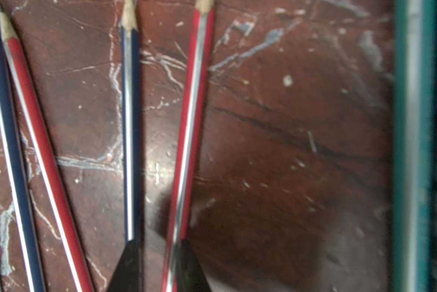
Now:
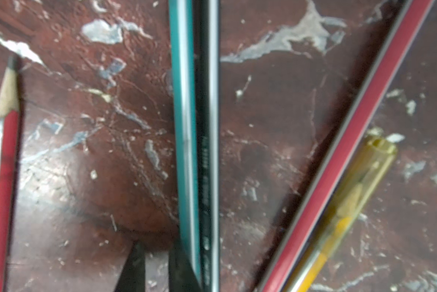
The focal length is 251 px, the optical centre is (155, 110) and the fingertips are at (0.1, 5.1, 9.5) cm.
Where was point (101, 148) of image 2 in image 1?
[299, 47]
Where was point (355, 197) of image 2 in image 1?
out of view
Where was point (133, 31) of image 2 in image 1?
out of view
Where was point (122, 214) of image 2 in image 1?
[324, 131]
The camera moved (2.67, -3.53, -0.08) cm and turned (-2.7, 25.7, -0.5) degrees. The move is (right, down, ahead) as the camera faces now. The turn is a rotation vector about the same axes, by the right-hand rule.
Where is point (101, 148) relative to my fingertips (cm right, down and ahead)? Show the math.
In image 1: (299, 47)
Lens distortion: small
Corrected for the turn = (299, 47) rotated by (2.7, -25.7, 0.5) degrees = (174, 44)
Parallax in y = 44 - 148 = -104 px
Pixels from centre = 44 - 110 = -66 px
Depth = (focal length * move down - pixels from centre * move ahead) / parallax = (251 * (-3.53) - (-66) * (-0.08)) / (-104) = (-886.03 - 5.28) / (-104) = -891.31 / (-104) = 8.6 cm
Right of the camera = (x - centre x) * depth / focal length = (101 - 155) * 8.6 / 251 = -1.9 cm
Down from the camera = (y - centre y) * depth / focal length = (148 - 110) * 8.6 / 251 = 1.3 cm
Offset = (right, down, depth) - fingertips = (-1.9, 1.3, 8.6) - (0.1, 5.1, 9.5) = (-2.0, -3.8, -0.9) cm
Would the fingertips close on that exact spot? no
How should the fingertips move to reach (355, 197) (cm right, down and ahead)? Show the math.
In image 1: out of view, so can't triangulate
Depth by eye: about 9.7 cm
Right of the camera: about 7.7 cm
Down from the camera: about 3.1 cm
Offset = (right, down, depth) - fingertips = (7.7, 3.1, 9.7) - (0.1, 5.1, 9.5) = (7.6, -2.0, 0.2) cm
Would the fingertips close on that exact spot? no
